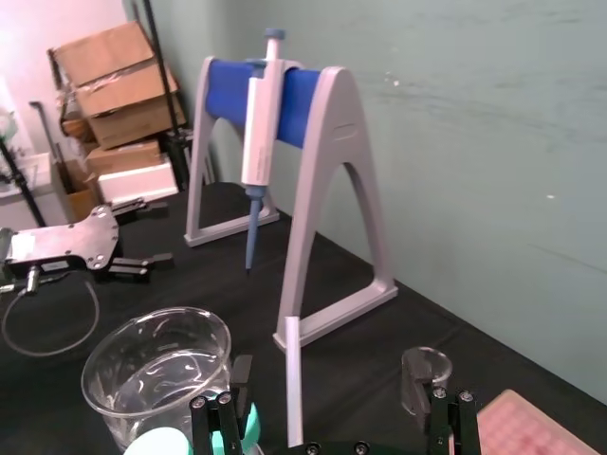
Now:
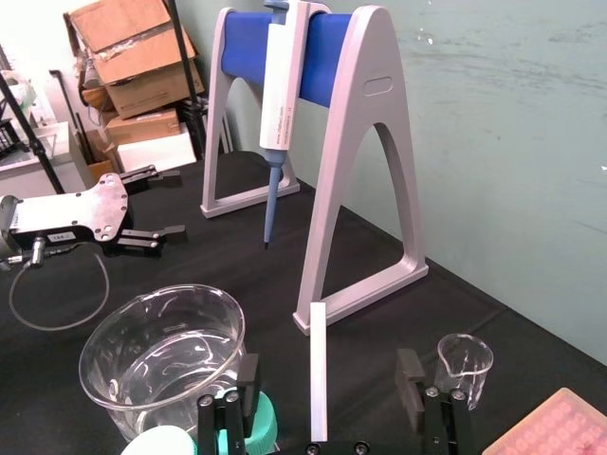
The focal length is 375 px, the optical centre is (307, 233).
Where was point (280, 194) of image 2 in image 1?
[260, 223]
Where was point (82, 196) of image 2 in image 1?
[75, 227]
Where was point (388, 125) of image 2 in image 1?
[354, 164]
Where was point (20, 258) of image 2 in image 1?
[11, 287]
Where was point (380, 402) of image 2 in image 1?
[354, 412]
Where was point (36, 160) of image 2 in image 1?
[17, 191]
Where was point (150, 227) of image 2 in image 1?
[139, 256]
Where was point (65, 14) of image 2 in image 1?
[50, 50]
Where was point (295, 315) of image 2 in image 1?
[275, 335]
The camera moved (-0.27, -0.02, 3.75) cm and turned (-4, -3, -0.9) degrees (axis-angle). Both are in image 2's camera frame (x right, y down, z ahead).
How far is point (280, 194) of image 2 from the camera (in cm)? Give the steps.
In image 1: (260, 223)
Lens distortion: small
Corrected for the turn = (260, 223) rotated by (4, 3, 0.9) degrees = (280, 196)
Parallax in y = 196 - 194 = 2 px, too small to triangulate
Estimated depth: about 61.1 cm
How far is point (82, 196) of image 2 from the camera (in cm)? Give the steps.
In image 1: (75, 227)
Lens distortion: small
Corrected for the turn = (75, 227) rotated by (4, 3, 0.9) degrees = (101, 198)
Parallax in x = 101 - 82 = 19 px
Pixels from centre = 101 - 307 = -206 px
Depth = (focal length * move right - pixels from centre * move ahead) / parallax = (375 * (-0.27) - (-206) * 3.75) / 19 = (-101.25 - (-772.5)) / 19 = 671.25 / 19 = 35.3 cm
